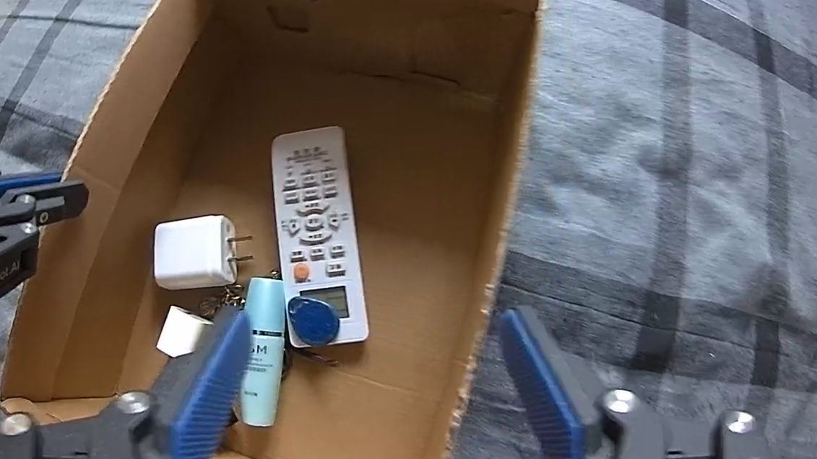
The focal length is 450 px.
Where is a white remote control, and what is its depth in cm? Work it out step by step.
Position in the image: (317, 230)
Edges: (303, 131), (325, 303)
Apparent span = sqrt((325 - 303)^2 + (303 - 131)^2) = 173 px
Actual span ≈ 10.7 cm
Distance from the camera = focal length * actual span / apparent span = 450 * 10.7 / 173 = 27.8 cm
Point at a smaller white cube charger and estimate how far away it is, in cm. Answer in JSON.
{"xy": [182, 331], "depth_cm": 23.9}
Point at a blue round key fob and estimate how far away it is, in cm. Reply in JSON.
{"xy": [313, 320], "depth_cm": 24.2}
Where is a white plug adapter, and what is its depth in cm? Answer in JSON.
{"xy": [193, 253], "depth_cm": 25.2}
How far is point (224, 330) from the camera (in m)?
0.100
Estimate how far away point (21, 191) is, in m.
0.150
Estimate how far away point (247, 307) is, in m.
0.240
